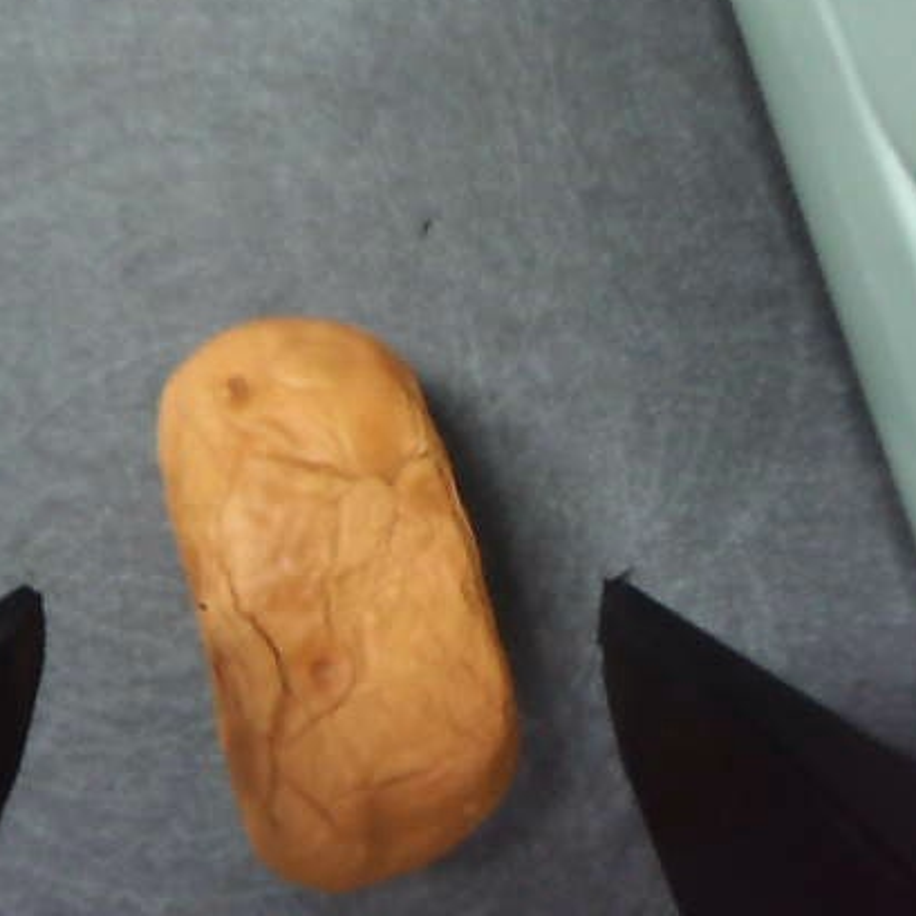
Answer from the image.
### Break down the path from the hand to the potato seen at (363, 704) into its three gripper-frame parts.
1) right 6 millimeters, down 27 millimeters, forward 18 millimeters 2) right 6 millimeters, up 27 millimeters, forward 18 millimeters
1

